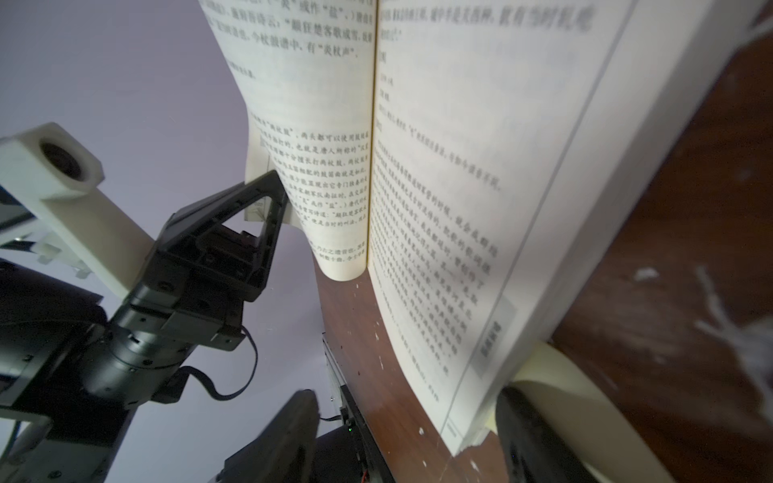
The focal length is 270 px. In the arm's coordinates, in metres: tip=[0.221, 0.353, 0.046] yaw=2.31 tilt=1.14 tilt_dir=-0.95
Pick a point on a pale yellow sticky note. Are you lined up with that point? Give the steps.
Pale yellow sticky note: at (556, 376)
Where the gripper would land if it went straight down: (469, 372)
Error right in the image ≈ 0.026 m
Error up in the image ≈ 0.020 m
Image right, in the arm's axes = (cos(yaw), sin(yaw)) = (cos(2.31), sin(2.31)) = (-0.674, 0.739)
Image up, in the arm's axes = (-sin(yaw), cos(yaw)) = (-0.739, -0.674)
Move = error right * image right + error up * image up = 0.026 * (-0.674, 0.739) + 0.020 * (-0.739, -0.674) = (-0.032, 0.006) m
Target = tip + move = (0.221, 0.353) + (-0.032, 0.006) = (0.189, 0.359) m
Length of the move = sqrt((-0.032)^2 + 0.006^2) = 0.033 m
Lined up (within 0.02 m)? 0.033 >= 0.02, so no
